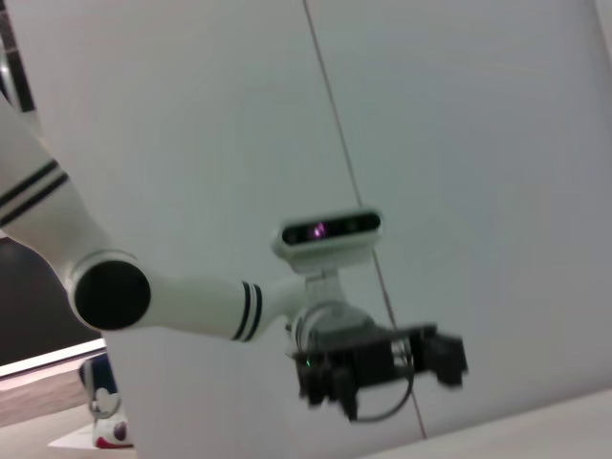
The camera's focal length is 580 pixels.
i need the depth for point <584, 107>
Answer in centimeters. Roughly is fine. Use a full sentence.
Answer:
The camera sees point <584, 107> at a depth of 81 cm.
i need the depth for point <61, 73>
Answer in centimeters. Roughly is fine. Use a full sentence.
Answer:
The camera sees point <61, 73> at a depth of 75 cm.
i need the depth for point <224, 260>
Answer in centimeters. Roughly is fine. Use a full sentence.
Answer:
The camera sees point <224, 260> at a depth of 78 cm.
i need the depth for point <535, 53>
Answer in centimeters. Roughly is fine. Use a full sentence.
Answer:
The camera sees point <535, 53> at a depth of 80 cm.
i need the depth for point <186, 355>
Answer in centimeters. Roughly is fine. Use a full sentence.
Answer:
The camera sees point <186, 355> at a depth of 78 cm.
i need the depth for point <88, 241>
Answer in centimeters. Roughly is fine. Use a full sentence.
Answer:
The camera sees point <88, 241> at a depth of 47 cm.
